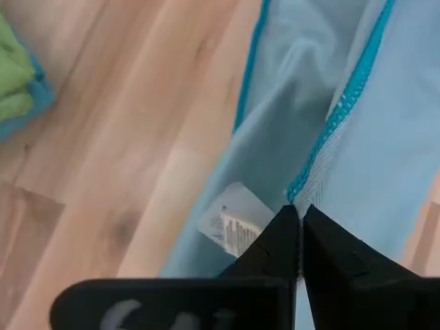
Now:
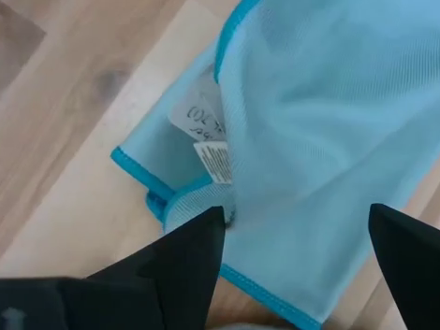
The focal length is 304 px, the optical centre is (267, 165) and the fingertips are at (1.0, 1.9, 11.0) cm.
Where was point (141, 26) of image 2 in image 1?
[140, 178]
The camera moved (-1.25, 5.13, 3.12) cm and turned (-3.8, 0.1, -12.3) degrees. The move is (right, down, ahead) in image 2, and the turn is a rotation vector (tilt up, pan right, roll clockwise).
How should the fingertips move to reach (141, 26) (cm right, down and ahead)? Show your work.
In image 1: (140, 178)
Lens distortion: small
Corrected for the turn = (140, 178) rotated by (3.8, -0.1, 12.3) degrees = (141, 130)
Disparity in y = 130 - 26 = 104 px
Pixels from centre = 130 - 165 = -35 px
Depth = (focal length * move down - pixels from centre * move ahead) / disparity = (304 * 5.13 - (-35) * 3.12) / 104 = (1559.52 - (-109.2)) / 104 = 1668.72 / 104 = 16.0 cm
Right of the camera = (x - centre x) * depth / focal length = (141 - 267) * 16.0 / 304 = -6.6 cm
Down from the camera = (y - centre y) * depth / focal length = (26 - 165) * 16.0 / 304 = -7.3 cm
From the fingertips = (right, down, depth) - fingertips = (-6.6, -7.3, 16.0) - (1.0, 1.9, 11.0) = (-7.6, -9.2, 5.0) cm
Would the fingertips close on that exact spot? no
